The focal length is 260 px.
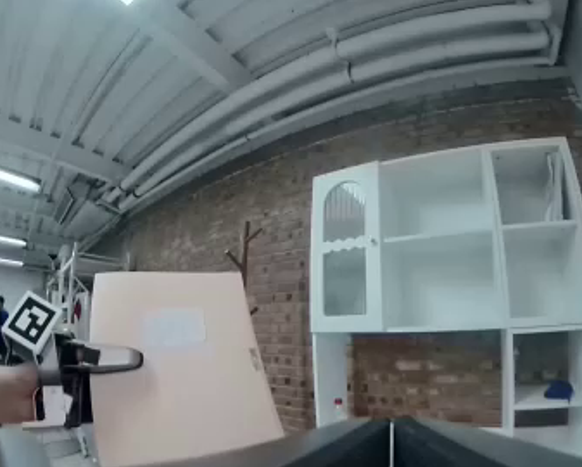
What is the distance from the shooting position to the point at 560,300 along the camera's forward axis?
59.9cm

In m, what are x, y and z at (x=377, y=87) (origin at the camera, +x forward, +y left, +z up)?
(1.344, -0.416, 0.822)

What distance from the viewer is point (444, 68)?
1.128m

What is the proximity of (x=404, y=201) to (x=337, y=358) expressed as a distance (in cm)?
77.6

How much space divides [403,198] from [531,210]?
565 millimetres

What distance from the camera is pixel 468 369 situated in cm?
79.0

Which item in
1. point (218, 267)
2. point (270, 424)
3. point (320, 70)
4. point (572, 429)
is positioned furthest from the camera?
point (218, 267)

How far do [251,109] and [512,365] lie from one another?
1.927m

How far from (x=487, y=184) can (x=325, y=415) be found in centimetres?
107.2

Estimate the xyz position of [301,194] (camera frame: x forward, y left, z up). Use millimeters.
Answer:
(1619, -57, 233)

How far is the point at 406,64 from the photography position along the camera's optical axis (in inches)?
45.61

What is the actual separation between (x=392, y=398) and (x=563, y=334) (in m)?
0.809

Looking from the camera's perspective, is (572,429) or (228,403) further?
(572,429)

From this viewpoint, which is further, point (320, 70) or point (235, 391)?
point (320, 70)

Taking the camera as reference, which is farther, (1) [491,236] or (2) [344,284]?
(2) [344,284]

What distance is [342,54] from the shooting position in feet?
3.962

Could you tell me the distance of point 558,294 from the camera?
60.9 cm

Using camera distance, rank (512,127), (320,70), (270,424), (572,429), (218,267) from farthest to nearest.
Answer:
(218,267), (320,70), (512,127), (572,429), (270,424)

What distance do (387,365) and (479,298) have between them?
20.50 inches

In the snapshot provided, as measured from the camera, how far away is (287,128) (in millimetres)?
1838

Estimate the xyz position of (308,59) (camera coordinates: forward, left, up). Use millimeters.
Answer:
(1305, -34, 895)

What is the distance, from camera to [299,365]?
133.2cm

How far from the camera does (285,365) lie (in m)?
1.389
